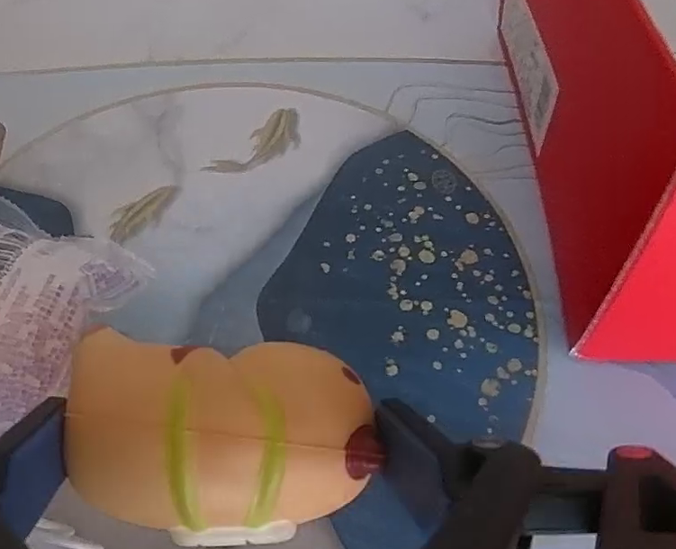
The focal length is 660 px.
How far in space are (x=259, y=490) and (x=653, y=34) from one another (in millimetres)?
145

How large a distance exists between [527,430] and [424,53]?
7.49 inches

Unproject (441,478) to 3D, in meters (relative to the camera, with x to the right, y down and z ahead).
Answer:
(0.016, 0.030, 0.095)

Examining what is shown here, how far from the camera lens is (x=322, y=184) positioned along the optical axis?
0.835 feet

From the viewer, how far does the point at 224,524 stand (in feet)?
0.36

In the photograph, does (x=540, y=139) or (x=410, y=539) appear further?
(x=540, y=139)

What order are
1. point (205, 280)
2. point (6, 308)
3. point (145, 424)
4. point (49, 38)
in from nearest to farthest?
point (145, 424) → point (6, 308) → point (205, 280) → point (49, 38)

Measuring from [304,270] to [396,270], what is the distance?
3.2cm

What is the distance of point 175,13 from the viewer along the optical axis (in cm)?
32.4

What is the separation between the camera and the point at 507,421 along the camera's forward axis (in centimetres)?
19.9

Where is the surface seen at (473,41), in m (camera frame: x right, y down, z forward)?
(0.072, -0.115, 0.316)

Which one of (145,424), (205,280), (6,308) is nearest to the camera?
(145,424)

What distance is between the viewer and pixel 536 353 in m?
0.21

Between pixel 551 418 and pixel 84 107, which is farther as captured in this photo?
pixel 84 107

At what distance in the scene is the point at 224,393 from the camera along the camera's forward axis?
112 millimetres

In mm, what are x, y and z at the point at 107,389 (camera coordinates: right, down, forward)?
(-39, 20, 108)

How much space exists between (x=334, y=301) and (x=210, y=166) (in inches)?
3.11

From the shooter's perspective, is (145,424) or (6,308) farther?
(6,308)

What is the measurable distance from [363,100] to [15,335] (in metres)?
0.18

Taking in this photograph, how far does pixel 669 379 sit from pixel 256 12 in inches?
10.25

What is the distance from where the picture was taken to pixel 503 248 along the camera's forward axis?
240mm

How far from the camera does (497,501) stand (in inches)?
3.03

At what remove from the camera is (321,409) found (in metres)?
0.12
